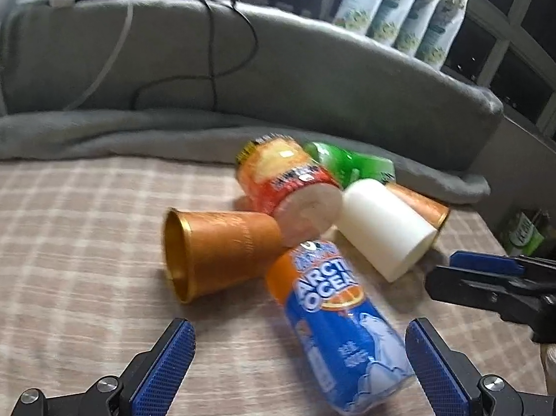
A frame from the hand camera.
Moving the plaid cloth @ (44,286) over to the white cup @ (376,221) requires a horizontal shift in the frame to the right.
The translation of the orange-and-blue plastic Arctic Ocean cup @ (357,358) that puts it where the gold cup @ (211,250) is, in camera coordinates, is 9 cm to the left, 6 cm up and 3 cm forward.
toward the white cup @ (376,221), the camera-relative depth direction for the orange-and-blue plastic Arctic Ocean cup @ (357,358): farther
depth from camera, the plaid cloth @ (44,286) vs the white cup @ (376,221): closer
